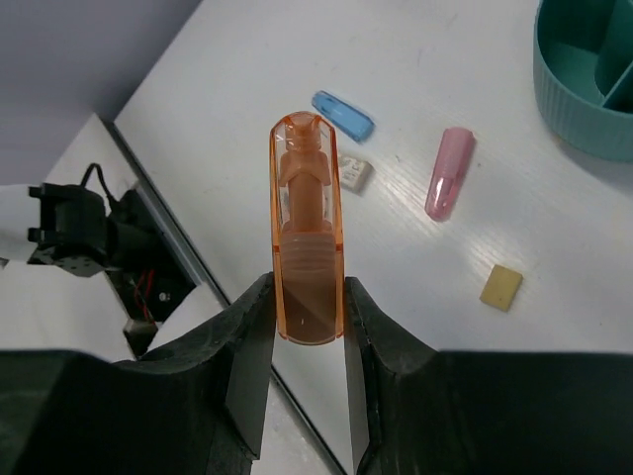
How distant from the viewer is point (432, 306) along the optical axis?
13.45 inches

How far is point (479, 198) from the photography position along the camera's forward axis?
343 mm

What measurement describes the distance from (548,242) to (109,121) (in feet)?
2.221

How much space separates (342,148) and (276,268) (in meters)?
0.300

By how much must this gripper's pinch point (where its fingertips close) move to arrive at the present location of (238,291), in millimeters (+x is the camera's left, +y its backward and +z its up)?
(93, -293, -46)

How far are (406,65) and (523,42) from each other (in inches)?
4.35

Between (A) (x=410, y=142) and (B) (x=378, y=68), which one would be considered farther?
(B) (x=378, y=68)

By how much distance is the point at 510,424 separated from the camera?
31mm

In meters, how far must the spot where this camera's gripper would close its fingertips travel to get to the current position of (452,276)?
0.224

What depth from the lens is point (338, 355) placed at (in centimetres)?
37.2

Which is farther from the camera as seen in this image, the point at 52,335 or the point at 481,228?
the point at 52,335

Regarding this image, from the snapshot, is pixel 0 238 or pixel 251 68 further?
pixel 251 68

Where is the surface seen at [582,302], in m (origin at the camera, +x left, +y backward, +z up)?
(-0.195, -0.292, -0.051)

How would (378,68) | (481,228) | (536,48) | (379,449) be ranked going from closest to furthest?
(379,449)
(536,48)
(481,228)
(378,68)

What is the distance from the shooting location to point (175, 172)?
1.747 feet

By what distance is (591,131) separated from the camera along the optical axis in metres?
0.256

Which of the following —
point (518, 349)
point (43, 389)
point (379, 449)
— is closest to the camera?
point (43, 389)

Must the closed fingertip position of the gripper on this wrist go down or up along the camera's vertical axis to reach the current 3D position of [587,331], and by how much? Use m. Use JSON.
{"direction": "down", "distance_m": 0.053}

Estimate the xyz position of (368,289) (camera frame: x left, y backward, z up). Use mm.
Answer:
(-41, -372, -52)

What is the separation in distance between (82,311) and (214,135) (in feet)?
1.065

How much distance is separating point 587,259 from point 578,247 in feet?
0.037

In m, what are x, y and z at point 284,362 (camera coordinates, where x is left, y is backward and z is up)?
(0.042, -0.397, -0.131)

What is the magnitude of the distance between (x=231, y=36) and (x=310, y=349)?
1.433 feet

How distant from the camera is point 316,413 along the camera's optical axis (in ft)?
1.216

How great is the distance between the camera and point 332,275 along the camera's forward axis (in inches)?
5.47

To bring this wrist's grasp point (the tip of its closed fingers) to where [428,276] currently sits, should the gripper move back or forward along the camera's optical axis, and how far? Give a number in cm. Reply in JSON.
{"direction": "forward", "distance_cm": 19.9}

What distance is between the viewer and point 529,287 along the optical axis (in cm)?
31.0
